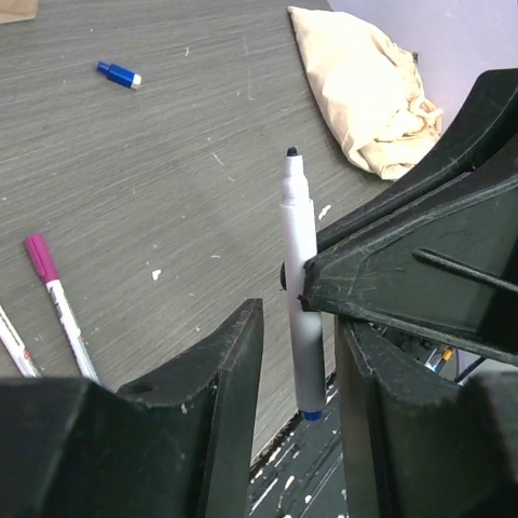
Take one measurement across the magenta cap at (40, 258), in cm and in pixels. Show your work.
Actual size ~ 3.8 cm
Edges: (32, 236), (50, 281)
Apparent size = sqrt((50 - 32)**2 + (281 - 236)**2) = 48 px
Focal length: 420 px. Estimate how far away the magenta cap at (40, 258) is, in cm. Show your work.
Depth = focal length * actual size / apparent size = 420 * 3.8 / 48 = 33.2 cm
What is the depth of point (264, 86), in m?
0.544
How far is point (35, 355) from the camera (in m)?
0.311
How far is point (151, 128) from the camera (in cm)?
42.7
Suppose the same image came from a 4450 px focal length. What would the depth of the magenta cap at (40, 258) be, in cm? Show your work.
Depth = focal length * actual size / apparent size = 4450 * 3.8 / 48 = 352.3 cm
